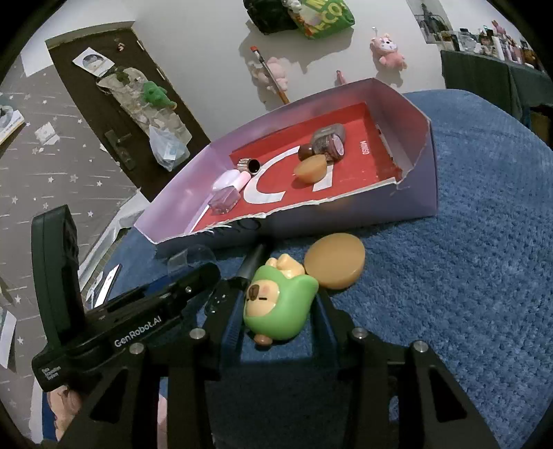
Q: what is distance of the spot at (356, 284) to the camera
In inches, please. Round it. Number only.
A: 5
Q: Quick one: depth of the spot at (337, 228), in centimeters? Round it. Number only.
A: 15
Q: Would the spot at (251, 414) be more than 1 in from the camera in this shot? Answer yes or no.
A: yes
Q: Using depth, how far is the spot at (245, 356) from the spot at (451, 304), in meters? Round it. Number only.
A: 0.13
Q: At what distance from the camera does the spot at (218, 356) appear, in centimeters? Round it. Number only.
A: 7
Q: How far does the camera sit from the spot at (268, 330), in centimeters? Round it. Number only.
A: 10
